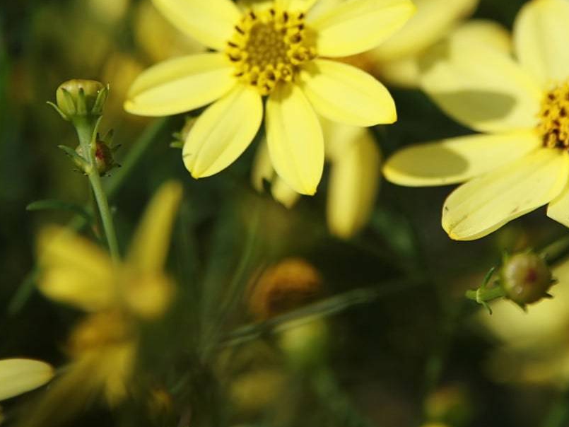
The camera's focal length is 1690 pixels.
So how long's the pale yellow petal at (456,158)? It's about 1.9 centimetres long.
